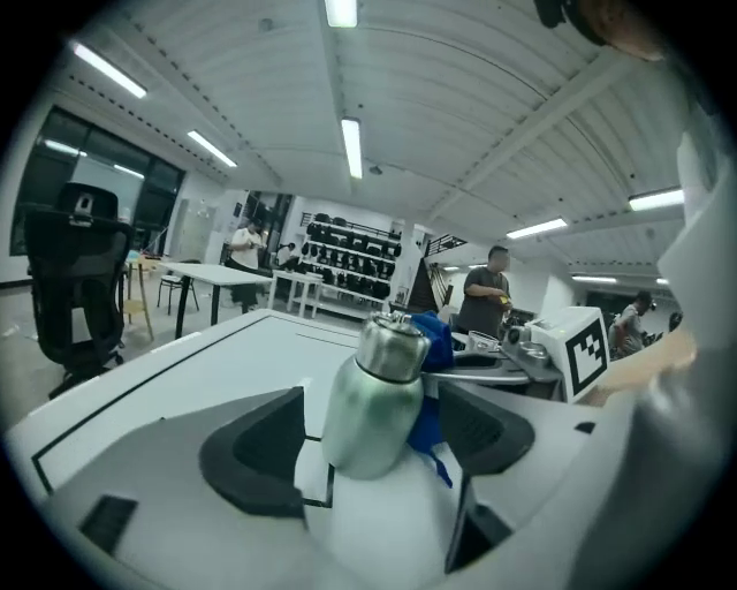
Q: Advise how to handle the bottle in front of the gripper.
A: Grip it firmly around its rounded body and keep it upright so that it doesn't slip or spill.
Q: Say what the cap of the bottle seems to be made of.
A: The cap looks like shiny, silvery metal.
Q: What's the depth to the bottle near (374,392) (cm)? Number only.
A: 10
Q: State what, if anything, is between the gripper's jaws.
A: A pale green bottle is between the gripper's jaws, though it isn't clear whether they are touching it.
